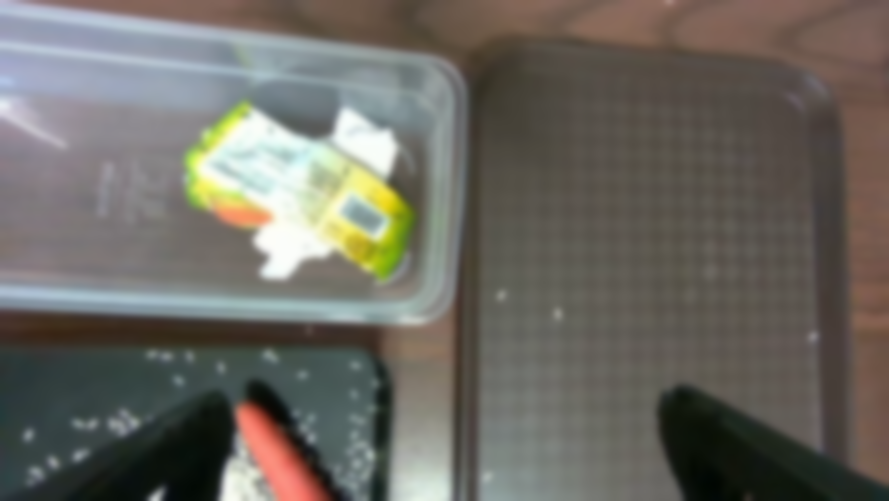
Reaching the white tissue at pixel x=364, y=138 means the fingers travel 5.2 cm to the left, 1.0 cm up and 21.8 cm forward.
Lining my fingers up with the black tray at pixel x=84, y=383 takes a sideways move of 22.8 cm to the left.
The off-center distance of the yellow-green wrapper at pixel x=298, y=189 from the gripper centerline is 8.6 cm to the left.
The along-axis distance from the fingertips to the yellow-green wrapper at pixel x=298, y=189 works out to 18.1 cm.
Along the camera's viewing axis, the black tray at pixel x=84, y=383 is 28.1 cm out.
